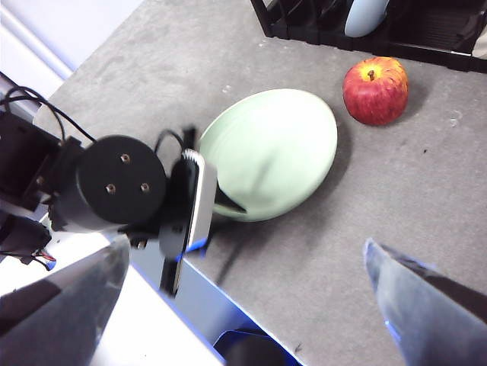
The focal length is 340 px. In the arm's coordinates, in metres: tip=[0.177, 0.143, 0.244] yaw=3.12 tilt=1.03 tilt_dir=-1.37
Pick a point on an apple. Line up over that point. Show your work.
Apple: pixel (375, 90)
Where the gripper would land: (334, 351)
Error right in the picture ≈ 0.086 m
Error up in the picture ≈ 0.239 m
Picture right, in the arm's axes = (cos(yaw), sin(yaw)) = (cos(3.12), sin(3.12)) = (-1.000, 0.022)
Picture up, in the arm's axes = (-sin(yaw), cos(yaw)) = (-0.022, -1.000)
Move = error right · picture right + error up · picture up = 0.086 · (-1.000, 0.022) + 0.239 · (-0.022, -1.000) = (-0.091, -0.237) m
New position = tip + move = (0.177, 0.143) + (-0.091, -0.237) = (0.086, -0.094) m
Length of the move = √((-0.091)² + (-0.237)²) = 0.254 m
Already lined up (within 0.02 m)? 0.254 ≥ 0.02, so no
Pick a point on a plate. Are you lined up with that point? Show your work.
Plate: pixel (274, 149)
Where the gripper would land: (334, 351)
Error right in the picture ≈ -0.045 m
Error up in the picture ≈ 0.245 m
Picture right, in the arm's axes = (cos(yaw), sin(yaw)) = (cos(3.12), sin(3.12)) = (-1.000, 0.022)
Picture up, in the arm's axes = (-sin(yaw), cos(yaw)) = (-0.022, -1.000)
Move = error right · picture right + error up · picture up = -0.045 · (-1.000, 0.022) + 0.245 · (-0.022, -1.000) = (0.040, -0.246) m
New position = tip + move = (0.177, 0.143) + (0.040, -0.246) = (0.217, -0.103) m
Length of the move = √(0.040² + (-0.246)²) = 0.249 m
Lined up (within 0.02 m)? 0.249 ≥ 0.02, so no
